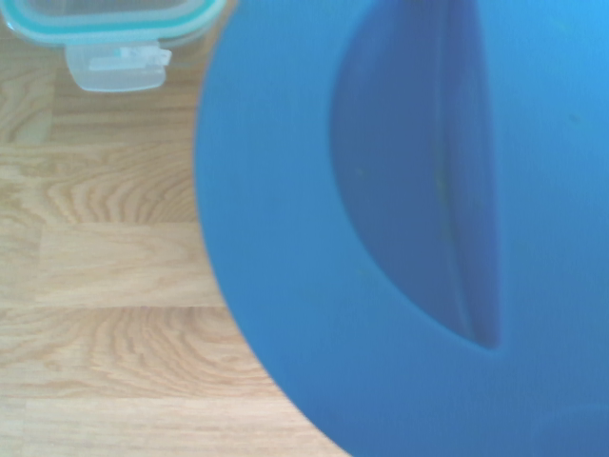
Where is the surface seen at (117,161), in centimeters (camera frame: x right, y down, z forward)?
(-11.7, -3.8, 35.9)

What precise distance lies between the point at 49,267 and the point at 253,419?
15.0cm

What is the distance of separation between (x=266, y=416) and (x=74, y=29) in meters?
0.232

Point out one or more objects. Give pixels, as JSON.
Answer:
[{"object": "blue lid", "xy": [400, 228]}]

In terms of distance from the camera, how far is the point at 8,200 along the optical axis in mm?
353

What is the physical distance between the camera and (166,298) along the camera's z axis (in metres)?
0.341

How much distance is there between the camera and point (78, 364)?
13.08 inches

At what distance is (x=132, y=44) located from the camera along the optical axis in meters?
0.307

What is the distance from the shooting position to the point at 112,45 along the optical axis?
30.5 centimetres

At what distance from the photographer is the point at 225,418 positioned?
0.326 meters

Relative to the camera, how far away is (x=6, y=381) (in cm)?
33.0

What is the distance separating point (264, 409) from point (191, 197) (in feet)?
0.434

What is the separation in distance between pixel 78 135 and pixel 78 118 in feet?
0.037

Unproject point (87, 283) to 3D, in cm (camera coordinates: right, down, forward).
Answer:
(-12.9, 3.5, 34.2)

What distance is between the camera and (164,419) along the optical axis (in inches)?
12.84
